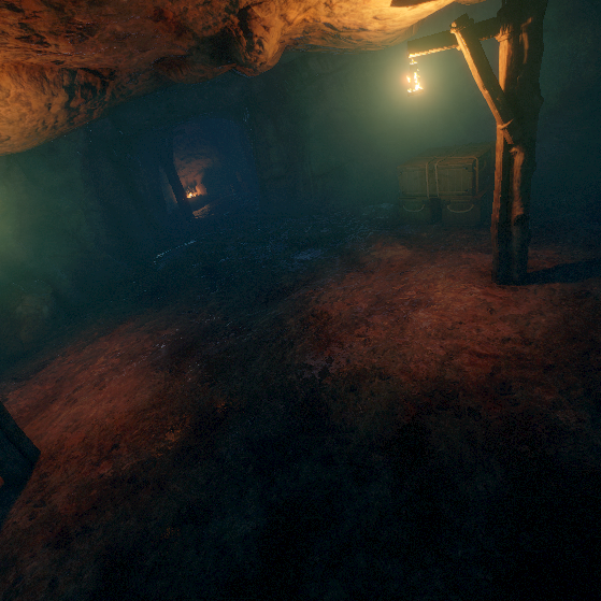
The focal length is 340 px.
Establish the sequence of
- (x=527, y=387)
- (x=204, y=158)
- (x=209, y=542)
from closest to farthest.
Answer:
(x=209, y=542) → (x=527, y=387) → (x=204, y=158)

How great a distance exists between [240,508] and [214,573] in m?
0.64

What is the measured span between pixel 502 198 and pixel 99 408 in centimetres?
786

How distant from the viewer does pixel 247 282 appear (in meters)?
9.01

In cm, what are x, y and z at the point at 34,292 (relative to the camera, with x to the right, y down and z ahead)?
(-749, -23, 951)

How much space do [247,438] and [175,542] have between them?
1.40 m

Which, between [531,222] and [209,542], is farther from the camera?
[531,222]

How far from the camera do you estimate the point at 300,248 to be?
419 inches

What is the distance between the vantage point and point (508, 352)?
510cm

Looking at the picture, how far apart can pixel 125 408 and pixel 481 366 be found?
18.9ft

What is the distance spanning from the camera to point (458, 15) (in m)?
9.18

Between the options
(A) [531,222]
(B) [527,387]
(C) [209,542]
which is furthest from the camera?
(A) [531,222]

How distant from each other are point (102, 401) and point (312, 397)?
394 centimetres

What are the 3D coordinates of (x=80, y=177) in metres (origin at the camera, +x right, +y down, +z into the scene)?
(-7.76, -4.33, 11.80)

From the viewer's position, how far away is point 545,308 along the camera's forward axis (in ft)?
18.8

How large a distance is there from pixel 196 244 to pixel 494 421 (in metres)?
11.7

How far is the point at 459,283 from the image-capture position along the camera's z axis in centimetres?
681

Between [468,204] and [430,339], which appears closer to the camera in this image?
[430,339]

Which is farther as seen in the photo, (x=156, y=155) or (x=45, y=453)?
(x=156, y=155)

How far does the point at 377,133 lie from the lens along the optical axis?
43.0ft

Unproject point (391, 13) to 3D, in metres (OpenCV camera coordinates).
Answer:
(1.36, -4.31, 5.07)

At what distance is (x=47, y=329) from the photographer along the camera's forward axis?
941 centimetres

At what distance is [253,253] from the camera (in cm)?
1126
